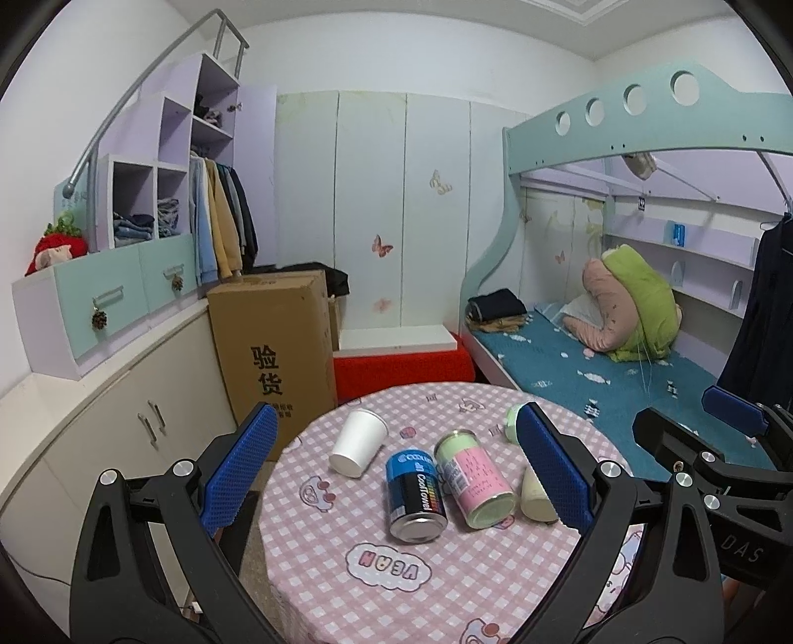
width (the white paper cup at pixel 357,442) (m): 0.062
depth reading for the red seat at pixel 401,369 (m): 1.561
more remote of the cardboard box at pixel 272,347 and the white paper cup at pixel 357,442: cardboard box
range the pink checked cloth at pixel 396,545 to the red seat at pixel 401,369 (m): 1.274
